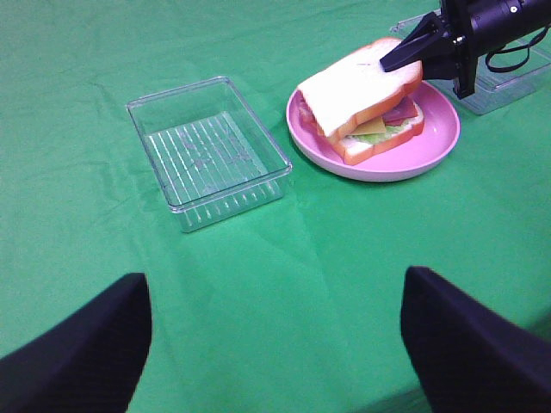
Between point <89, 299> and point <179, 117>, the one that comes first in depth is point <89, 299>.
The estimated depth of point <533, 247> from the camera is 0.433m.
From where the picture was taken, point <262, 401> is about 0.336m away.
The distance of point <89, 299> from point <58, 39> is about 0.512m.
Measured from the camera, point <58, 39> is 0.716m away.
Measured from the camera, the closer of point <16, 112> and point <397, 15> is point <16, 112>.
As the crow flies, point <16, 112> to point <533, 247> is 0.651m.
